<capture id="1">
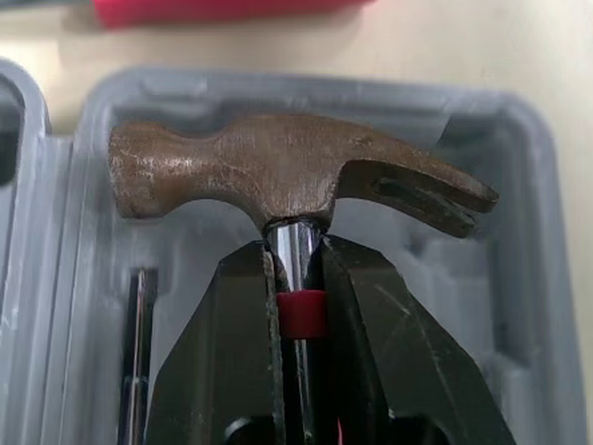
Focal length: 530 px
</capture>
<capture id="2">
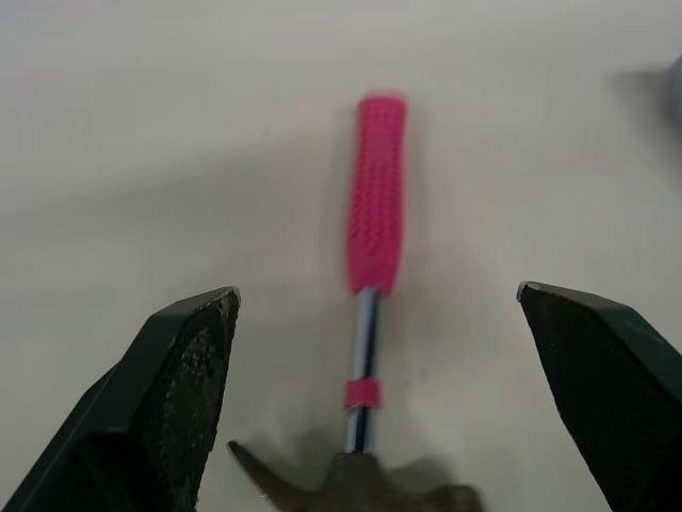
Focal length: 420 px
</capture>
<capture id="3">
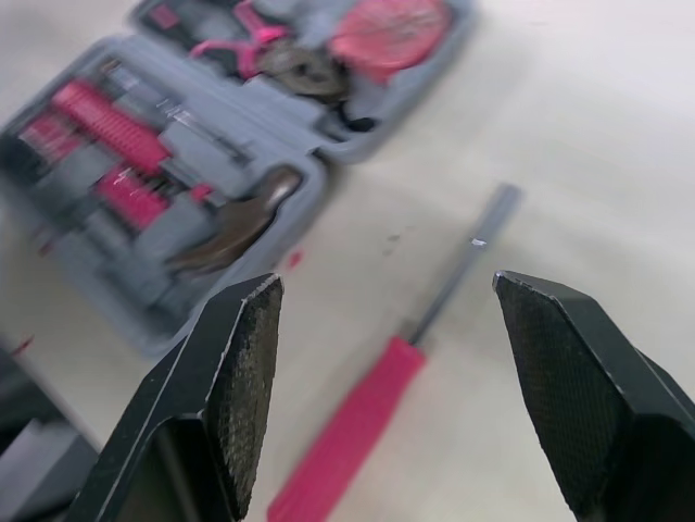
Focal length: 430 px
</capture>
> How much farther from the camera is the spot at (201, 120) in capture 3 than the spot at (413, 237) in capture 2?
6.5 centimeters.
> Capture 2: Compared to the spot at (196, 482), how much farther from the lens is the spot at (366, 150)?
11.5 centimeters.
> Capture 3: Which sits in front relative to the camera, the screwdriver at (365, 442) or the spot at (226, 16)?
The screwdriver at (365, 442).
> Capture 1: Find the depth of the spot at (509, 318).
13.9 centimeters.
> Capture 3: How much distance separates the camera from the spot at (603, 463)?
6.2 centimeters.
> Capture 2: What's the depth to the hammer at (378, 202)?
17.3 centimeters.
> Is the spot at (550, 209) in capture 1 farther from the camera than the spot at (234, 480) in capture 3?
Yes.
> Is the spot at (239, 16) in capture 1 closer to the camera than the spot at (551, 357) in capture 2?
No.
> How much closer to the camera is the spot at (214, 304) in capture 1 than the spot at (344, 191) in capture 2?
10.8 centimeters.
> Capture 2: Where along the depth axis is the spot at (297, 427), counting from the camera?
13.3 centimeters.
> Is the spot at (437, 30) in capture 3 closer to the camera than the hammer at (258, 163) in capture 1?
No.
